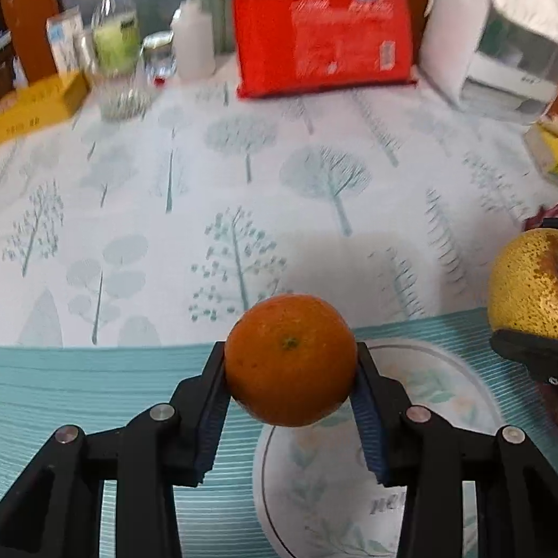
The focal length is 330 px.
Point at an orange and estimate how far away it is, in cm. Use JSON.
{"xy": [291, 353], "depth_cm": 9.4}
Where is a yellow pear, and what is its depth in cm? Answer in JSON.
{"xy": [543, 274], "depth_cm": 11.2}
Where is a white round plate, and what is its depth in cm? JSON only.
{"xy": [327, 515], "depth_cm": 17.6}
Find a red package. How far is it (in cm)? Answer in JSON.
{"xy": [300, 38], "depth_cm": 34.3}
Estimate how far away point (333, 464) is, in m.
0.20
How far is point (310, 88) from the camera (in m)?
0.42
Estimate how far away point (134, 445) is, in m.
0.06
